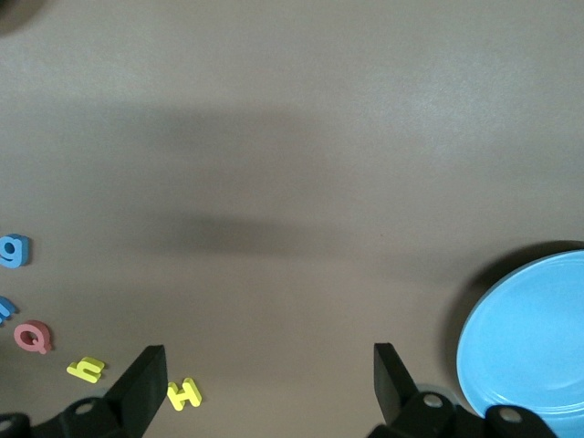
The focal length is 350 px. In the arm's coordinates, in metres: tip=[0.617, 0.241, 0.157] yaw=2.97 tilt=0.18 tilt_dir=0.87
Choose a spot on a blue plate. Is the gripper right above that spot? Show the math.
Blue plate: at (520, 356)
Going straight down, the gripper lands at: (296, 239)
Offset right in the picture ~ 0.210 m
Offset up in the picture ~ -0.112 m
Picture right, in the arm's axes = (cos(yaw), sin(yaw)) = (cos(2.97), sin(2.97)) = (-0.985, 0.171)
Picture up, in the arm's axes = (-sin(yaw), cos(yaw)) = (-0.171, -0.985)
Move = offset right * picture right + offset up * picture up = 0.210 * (-0.985, 0.171) + (-0.112) * (-0.171, -0.985) = (-0.188, 0.146) m
New position = tip + move = (0.617, 0.241) + (-0.188, 0.146) = (0.429, 0.387) m
Length of the move = sqrt((-0.188)**2 + 0.146**2) = 0.238 m
Lined up (within 0.02 m)? 0.238 >= 0.02, so no
